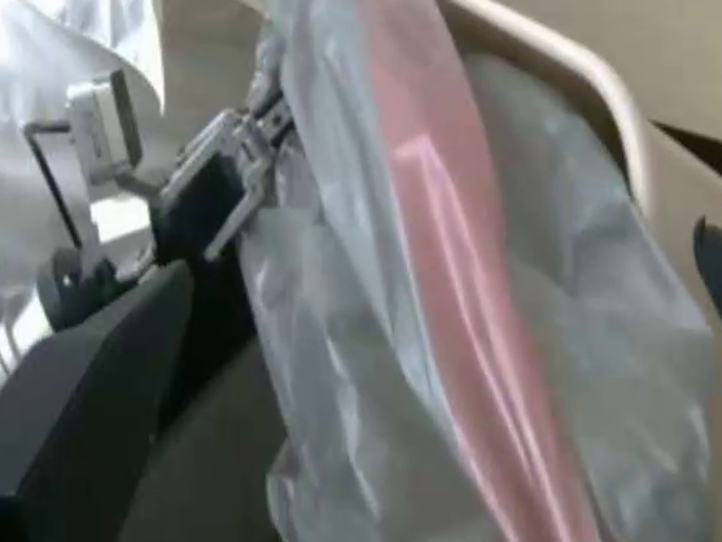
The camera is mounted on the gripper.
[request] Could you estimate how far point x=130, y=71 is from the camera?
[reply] 519 mm
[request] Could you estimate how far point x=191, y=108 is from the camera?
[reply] 548 mm
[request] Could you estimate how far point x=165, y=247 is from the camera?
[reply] 333 mm
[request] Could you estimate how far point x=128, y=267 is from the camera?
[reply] 328 mm
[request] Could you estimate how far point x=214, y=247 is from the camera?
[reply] 336 mm
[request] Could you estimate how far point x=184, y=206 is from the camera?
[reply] 329 mm
